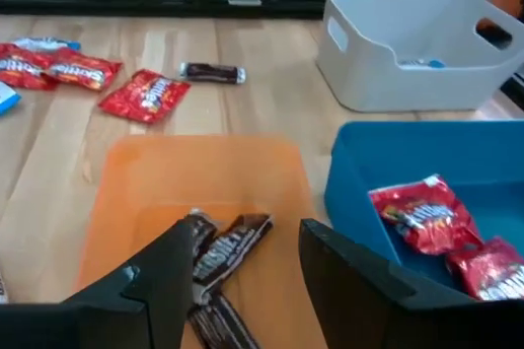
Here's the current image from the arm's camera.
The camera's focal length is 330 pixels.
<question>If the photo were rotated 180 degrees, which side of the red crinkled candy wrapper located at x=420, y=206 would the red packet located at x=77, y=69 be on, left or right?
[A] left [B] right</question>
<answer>[B]</answer>
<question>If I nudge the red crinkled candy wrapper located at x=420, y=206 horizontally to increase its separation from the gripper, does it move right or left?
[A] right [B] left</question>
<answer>[A]</answer>
